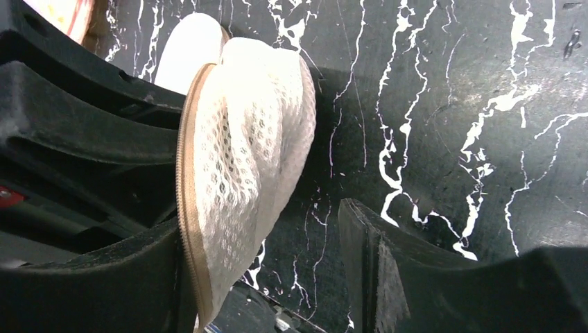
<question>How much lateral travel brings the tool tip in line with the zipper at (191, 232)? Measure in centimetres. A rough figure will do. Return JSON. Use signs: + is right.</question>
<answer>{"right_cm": -3}</answer>
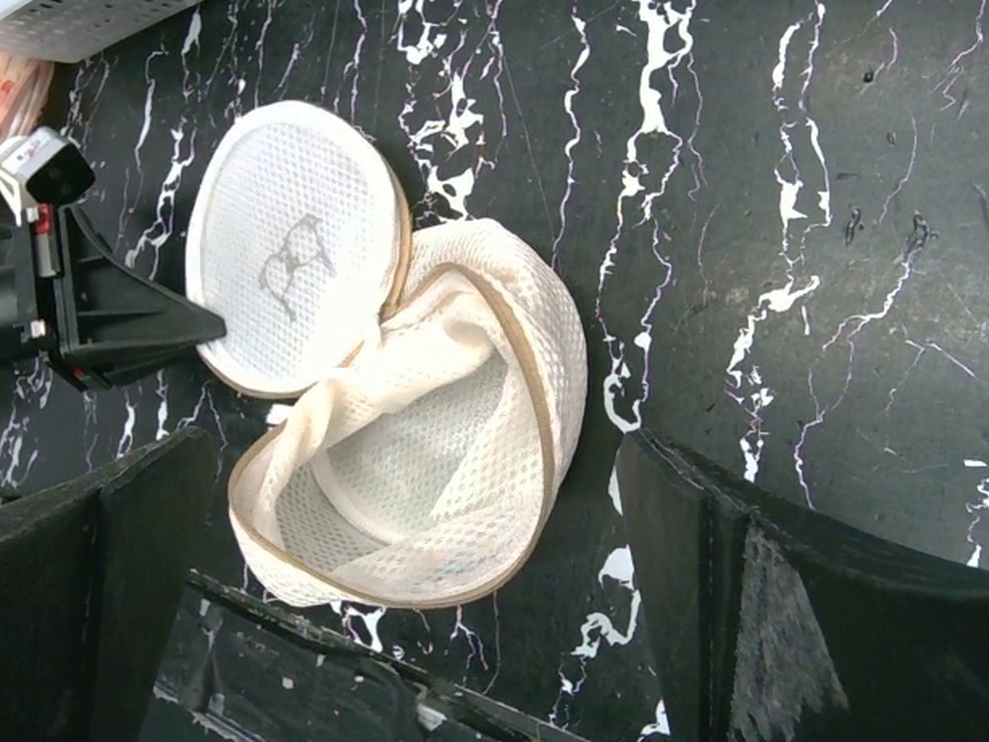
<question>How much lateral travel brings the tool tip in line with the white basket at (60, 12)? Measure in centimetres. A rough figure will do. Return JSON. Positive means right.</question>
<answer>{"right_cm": -23}</answer>
